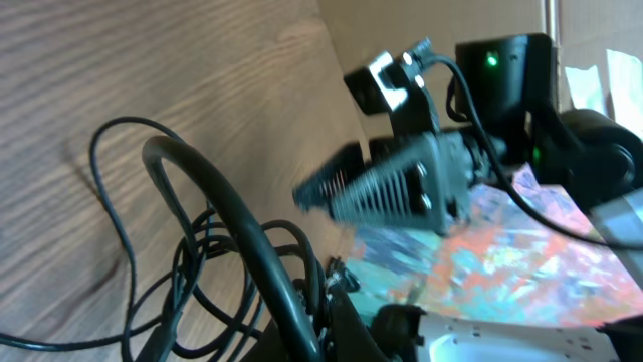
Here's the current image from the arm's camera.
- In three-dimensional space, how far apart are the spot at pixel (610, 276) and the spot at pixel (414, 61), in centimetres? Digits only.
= 111.4
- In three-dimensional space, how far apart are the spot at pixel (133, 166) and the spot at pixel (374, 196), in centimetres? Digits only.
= 21.7
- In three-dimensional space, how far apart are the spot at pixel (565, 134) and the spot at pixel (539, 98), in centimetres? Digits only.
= 3.5
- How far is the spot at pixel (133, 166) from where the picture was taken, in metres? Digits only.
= 0.288
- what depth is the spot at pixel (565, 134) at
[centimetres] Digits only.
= 25.5
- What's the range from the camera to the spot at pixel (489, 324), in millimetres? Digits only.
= 399
